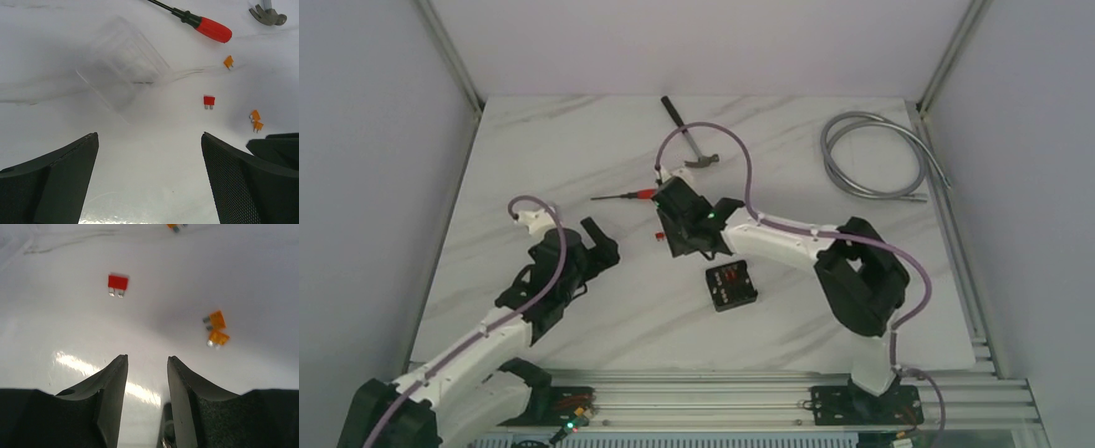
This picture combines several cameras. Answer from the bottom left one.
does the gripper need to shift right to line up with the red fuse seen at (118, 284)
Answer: no
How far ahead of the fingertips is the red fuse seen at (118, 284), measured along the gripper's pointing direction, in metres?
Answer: For the fingertips to be even with the red fuse seen at (118, 284), the arm must advance 0.073 m.
